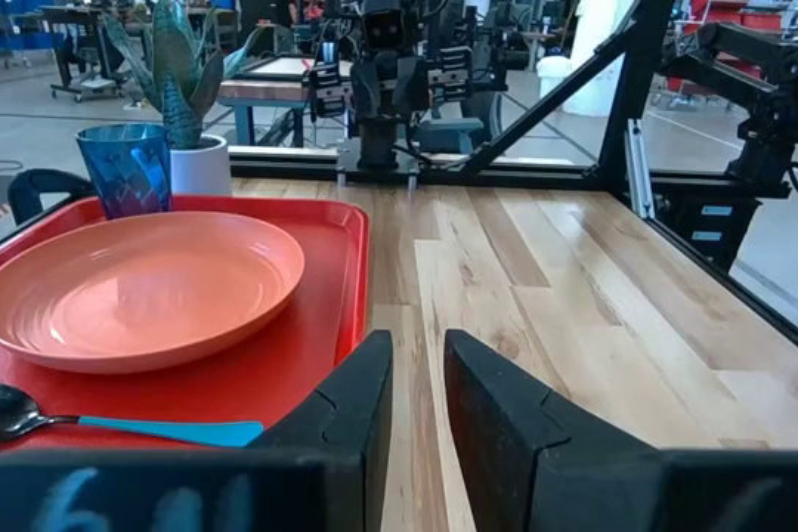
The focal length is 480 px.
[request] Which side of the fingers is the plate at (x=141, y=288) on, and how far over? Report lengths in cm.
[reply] Left 23 cm
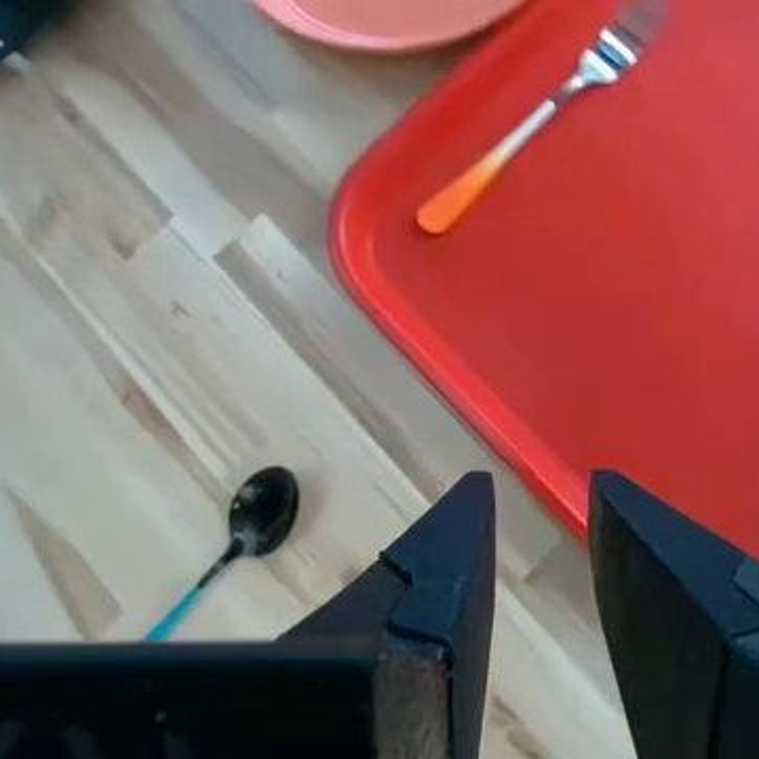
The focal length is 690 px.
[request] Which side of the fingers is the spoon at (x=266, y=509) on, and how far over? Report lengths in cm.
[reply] Left 13 cm
